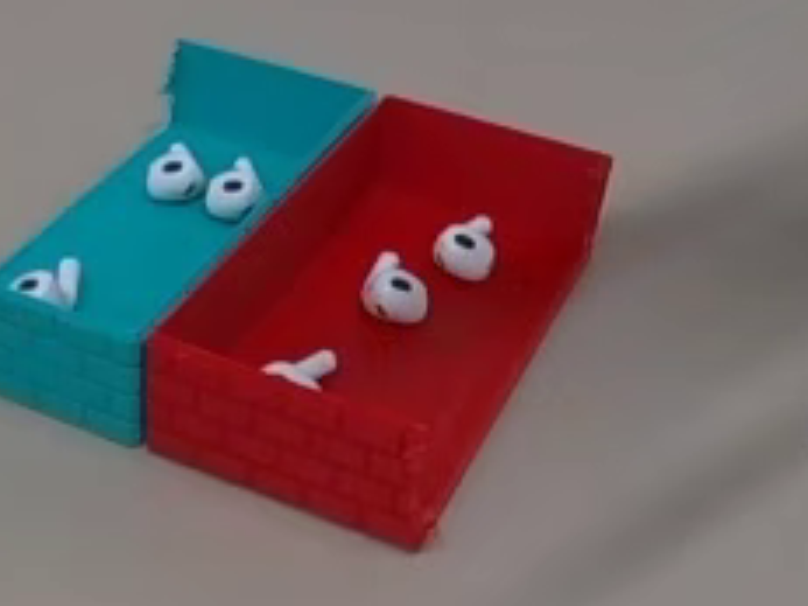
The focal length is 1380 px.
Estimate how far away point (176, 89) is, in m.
0.444
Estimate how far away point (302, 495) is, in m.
0.310
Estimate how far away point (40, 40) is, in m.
0.509
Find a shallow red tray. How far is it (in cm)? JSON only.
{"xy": [372, 453], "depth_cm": 29.9}
